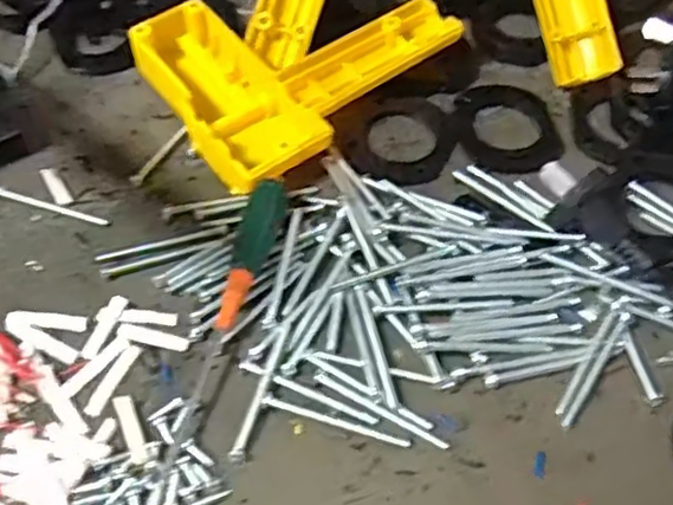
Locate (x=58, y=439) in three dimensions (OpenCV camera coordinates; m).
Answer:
(-0.102, 0.069, 0.278)

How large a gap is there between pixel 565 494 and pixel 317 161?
18.4 centimetres

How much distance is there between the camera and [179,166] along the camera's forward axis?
1.198ft

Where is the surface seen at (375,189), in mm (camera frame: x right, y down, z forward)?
(18, -29, 351)

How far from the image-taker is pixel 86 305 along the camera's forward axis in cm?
31.4

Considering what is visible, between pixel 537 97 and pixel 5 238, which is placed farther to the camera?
pixel 537 97

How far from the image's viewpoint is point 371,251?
0.332 meters

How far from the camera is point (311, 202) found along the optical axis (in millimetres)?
352

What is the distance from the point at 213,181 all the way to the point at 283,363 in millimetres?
106

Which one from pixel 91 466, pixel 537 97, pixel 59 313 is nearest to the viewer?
pixel 91 466

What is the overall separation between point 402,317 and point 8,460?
0.159 meters

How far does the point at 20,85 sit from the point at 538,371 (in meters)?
0.295

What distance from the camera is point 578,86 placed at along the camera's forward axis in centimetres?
40.3

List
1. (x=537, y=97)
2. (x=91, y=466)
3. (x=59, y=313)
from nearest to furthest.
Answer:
(x=91, y=466), (x=59, y=313), (x=537, y=97)

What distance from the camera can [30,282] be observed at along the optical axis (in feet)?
1.058

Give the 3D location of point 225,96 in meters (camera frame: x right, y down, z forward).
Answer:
(-0.056, -0.079, 0.383)

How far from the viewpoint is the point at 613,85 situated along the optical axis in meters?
0.393

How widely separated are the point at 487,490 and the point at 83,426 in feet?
0.494

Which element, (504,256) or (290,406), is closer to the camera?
(290,406)

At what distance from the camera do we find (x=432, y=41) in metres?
0.389

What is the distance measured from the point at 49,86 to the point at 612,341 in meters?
0.303

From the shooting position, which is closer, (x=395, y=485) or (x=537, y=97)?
(x=395, y=485)

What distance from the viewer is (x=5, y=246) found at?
0.334 m
